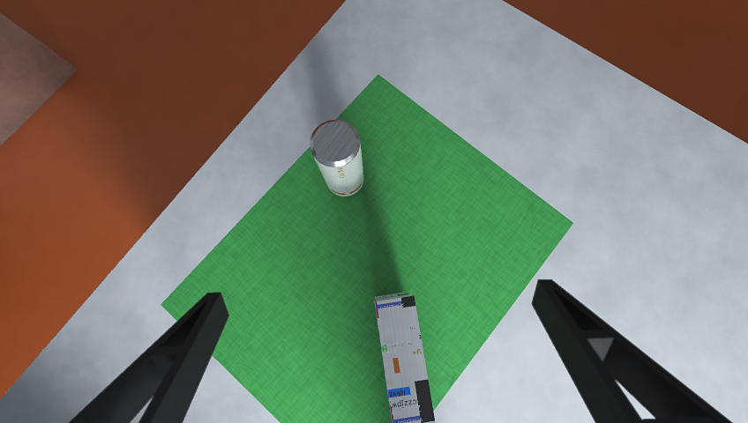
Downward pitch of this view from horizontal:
78°
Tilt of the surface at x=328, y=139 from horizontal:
0°
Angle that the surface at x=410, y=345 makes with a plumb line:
90°
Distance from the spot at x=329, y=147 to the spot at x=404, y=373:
235 millimetres
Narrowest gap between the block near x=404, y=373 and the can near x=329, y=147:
141 millimetres
